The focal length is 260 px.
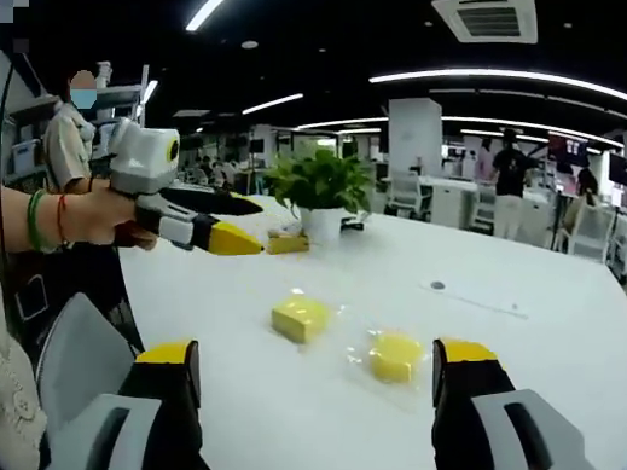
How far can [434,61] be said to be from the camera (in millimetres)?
2968

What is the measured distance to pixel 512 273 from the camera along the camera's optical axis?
589 mm

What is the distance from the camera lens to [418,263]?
712mm

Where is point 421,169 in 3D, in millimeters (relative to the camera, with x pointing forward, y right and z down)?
(5125, 2353, -1426)

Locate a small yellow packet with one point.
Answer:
[286,243]

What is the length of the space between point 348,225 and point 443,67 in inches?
147.57

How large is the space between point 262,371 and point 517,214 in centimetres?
291.8

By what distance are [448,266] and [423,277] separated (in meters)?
0.125

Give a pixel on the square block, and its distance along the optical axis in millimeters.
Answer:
(302,317), 422 millimeters

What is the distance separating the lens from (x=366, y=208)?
906 mm

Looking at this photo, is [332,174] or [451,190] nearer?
[332,174]

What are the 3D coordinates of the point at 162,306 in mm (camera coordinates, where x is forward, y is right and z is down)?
(499, -348, 165)

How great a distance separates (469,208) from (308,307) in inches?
124.87

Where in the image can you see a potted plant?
(321, 193)

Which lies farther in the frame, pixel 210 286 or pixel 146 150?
pixel 210 286

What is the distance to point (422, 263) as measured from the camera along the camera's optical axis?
0.711 meters

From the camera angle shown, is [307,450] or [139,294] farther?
[139,294]

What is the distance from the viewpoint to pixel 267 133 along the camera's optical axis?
5.731 m

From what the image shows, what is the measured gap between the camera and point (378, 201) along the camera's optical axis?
13.637 ft

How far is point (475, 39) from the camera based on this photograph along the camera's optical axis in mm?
1692
